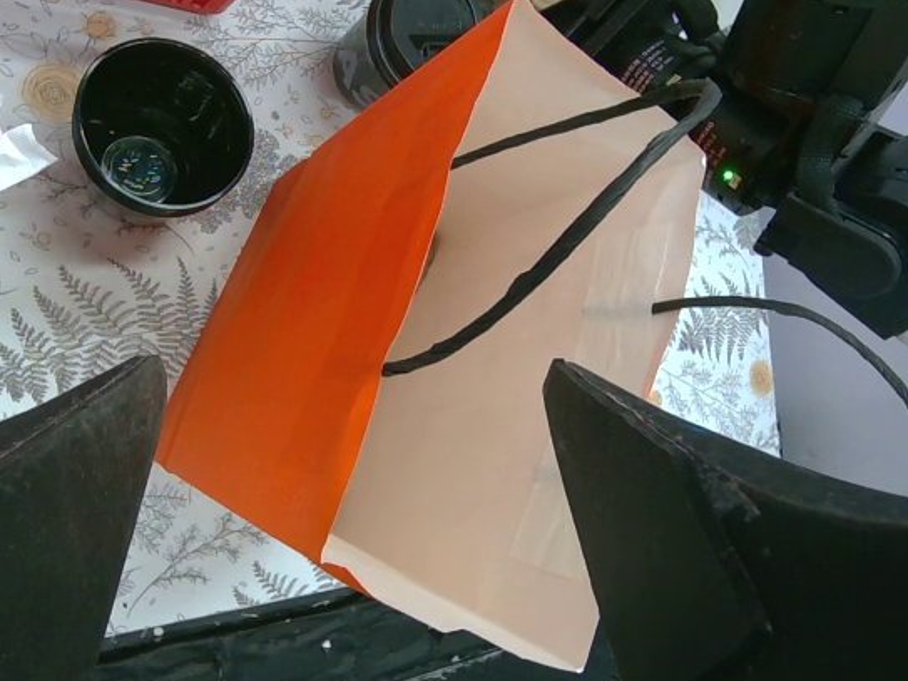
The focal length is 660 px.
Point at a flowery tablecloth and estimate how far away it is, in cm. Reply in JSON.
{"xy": [59, 375], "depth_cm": 39.5}
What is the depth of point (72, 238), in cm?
40.6
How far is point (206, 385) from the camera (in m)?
0.36
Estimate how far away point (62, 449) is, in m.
0.10
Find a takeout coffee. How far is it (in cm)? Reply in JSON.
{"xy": [161, 124], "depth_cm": 40.1}
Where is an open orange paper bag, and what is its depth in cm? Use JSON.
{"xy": [326, 310], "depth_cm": 25.7}
